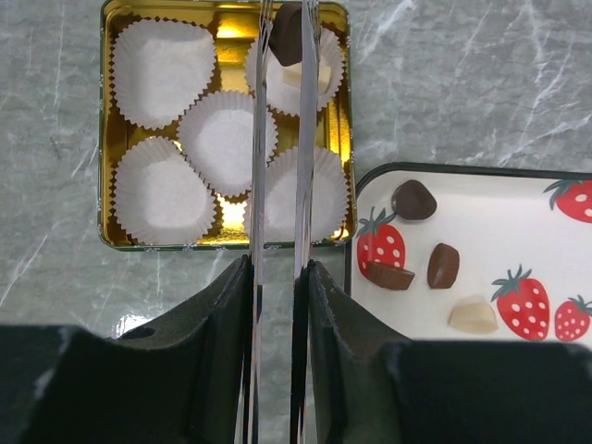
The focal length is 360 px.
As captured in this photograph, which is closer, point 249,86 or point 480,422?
point 480,422

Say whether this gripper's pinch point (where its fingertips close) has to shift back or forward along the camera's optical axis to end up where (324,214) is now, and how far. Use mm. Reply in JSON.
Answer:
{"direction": "forward", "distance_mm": 117}

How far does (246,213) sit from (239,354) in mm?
162

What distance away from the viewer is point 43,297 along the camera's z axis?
27.6 cm

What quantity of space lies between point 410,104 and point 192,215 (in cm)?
20.4

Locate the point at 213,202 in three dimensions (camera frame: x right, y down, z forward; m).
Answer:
(-0.058, -0.016, 0.258)

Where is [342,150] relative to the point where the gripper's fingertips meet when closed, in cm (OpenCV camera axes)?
(4.1, -7.3, 11.9)

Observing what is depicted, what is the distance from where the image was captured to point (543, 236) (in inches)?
12.18

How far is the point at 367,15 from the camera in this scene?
1.019ft

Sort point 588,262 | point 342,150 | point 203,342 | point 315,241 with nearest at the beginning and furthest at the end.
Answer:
point 203,342
point 315,241
point 342,150
point 588,262

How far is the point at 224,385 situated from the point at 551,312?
325 millimetres

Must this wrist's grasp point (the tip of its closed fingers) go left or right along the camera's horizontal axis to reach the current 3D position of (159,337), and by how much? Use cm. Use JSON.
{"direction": "left", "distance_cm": 2.0}

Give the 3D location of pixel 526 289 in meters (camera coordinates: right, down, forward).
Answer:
(0.198, 0.055, 0.306)

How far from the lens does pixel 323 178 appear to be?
0.28 metres

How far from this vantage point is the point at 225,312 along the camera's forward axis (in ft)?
0.29

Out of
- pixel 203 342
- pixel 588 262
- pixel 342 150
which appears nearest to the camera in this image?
pixel 203 342

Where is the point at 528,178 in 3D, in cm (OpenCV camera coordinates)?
(19.5, -3.9, 29.9)

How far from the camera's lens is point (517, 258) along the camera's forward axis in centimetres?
30.6

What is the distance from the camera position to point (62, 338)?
3.3 cm

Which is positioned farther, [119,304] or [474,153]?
[474,153]

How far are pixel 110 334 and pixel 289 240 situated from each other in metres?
0.16

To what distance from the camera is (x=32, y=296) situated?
0.28 metres

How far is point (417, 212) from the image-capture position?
0.28 m

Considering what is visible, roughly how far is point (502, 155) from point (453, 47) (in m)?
0.10

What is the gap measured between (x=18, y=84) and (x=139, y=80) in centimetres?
10.1

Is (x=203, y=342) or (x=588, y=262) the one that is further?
(x=588, y=262)

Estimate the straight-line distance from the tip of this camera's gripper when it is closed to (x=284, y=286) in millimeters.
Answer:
146
